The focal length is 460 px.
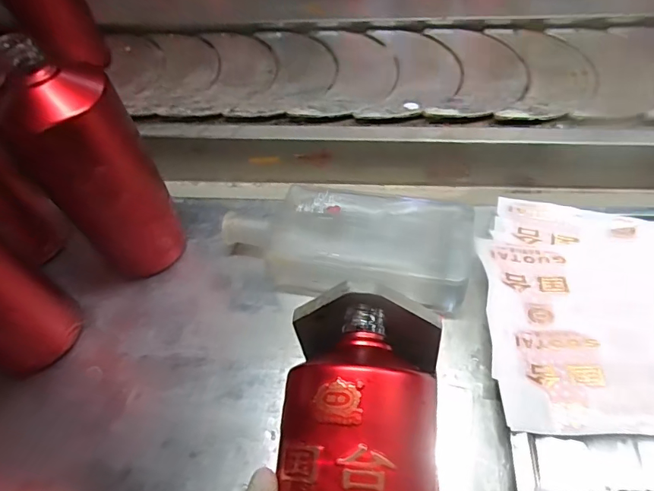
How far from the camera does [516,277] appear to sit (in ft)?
1.30

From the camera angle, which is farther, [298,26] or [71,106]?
[298,26]

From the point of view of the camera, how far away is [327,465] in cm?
21.3

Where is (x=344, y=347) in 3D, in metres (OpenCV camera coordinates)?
(0.010, 0.059, 0.269)

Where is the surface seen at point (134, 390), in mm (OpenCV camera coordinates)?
(-159, 120, 395)

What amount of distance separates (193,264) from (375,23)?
424mm

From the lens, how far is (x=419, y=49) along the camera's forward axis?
60.2 cm

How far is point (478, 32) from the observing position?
1.983 feet

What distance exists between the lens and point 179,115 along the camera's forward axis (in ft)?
1.89

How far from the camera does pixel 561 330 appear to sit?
369 mm

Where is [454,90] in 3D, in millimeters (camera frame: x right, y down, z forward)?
(154, -187, 551)

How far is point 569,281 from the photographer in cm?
39.6

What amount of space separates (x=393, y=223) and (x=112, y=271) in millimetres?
272

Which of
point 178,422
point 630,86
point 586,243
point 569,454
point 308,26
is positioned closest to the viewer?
point 569,454

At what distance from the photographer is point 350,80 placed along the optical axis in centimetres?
59.0

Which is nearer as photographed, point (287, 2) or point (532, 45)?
point (532, 45)

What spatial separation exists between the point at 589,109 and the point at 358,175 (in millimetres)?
265

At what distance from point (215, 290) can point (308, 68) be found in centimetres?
33.0

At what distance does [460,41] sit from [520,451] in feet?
1.65

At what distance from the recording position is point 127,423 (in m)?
0.38

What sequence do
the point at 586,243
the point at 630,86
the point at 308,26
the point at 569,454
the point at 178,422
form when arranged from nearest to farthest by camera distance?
1. the point at 569,454
2. the point at 178,422
3. the point at 586,243
4. the point at 630,86
5. the point at 308,26

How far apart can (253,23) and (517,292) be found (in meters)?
0.55

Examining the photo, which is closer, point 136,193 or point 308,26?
point 136,193
